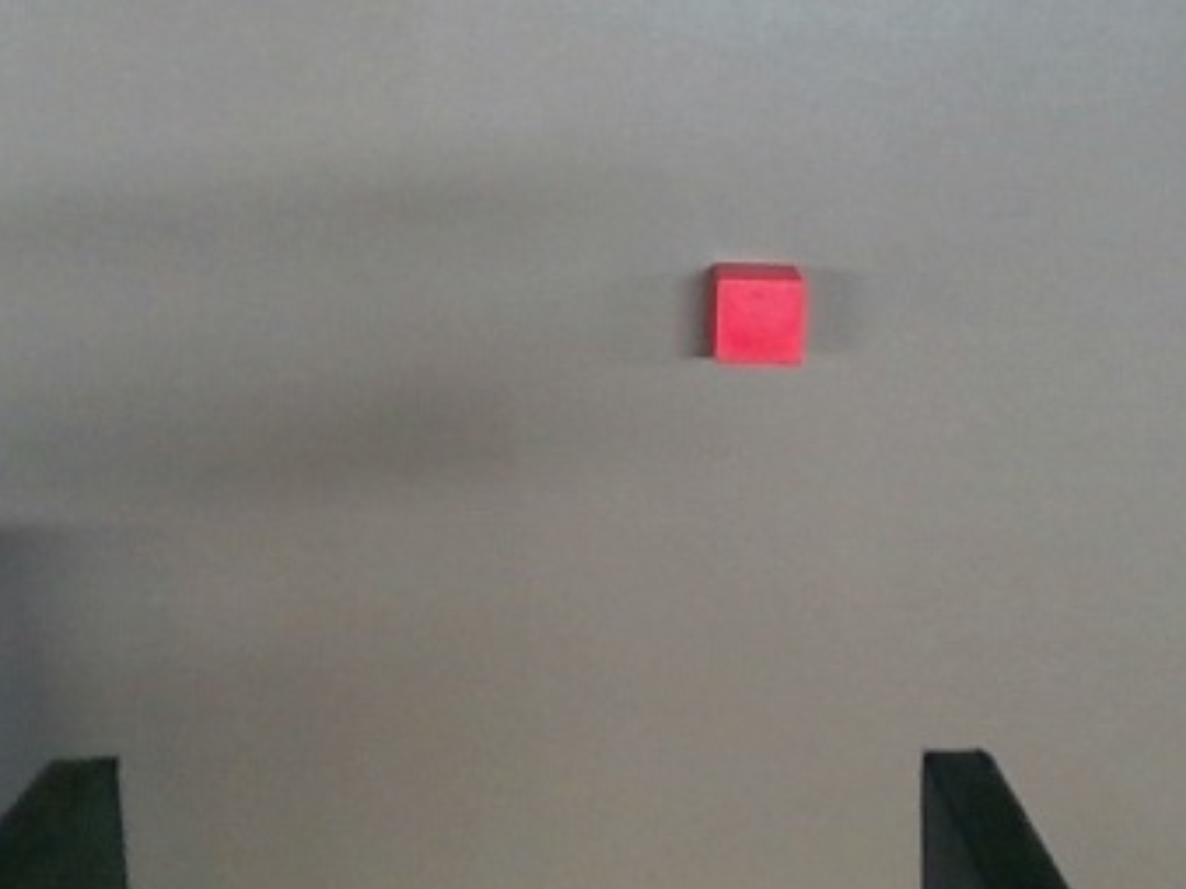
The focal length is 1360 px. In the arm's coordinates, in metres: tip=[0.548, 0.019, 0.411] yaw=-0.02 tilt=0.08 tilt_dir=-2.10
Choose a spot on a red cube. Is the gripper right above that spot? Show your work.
Red cube: at (757, 295)
Where the gripper would land: (615, 240)
Offset right in the picture ≈ 0.057 m
Offset up in the picture ≈ -0.018 m
Picture right, in the arm's axes = (cos(yaw), sin(yaw)) = (cos(-0.02), sin(-0.02)) = (1.000, -0.020)
Picture up, in the arm's axes = (-sin(yaw), cos(yaw)) = (0.020, 1.000)
Move = offset right × picture right + offset up × picture up = 0.057 × (1.000, -0.020) + (-0.018) × (0.020, 1.000) = (0.057, -0.019) m
New position = tip + move = (0.548, 0.019) + (0.057, -0.019) = (0.605, 0.000) m
Distance to move = √(0.057² + (-0.019)²) = 0.060 m
Lined up (within 0.02 m)? 0.060 ≥ 0.02, so no
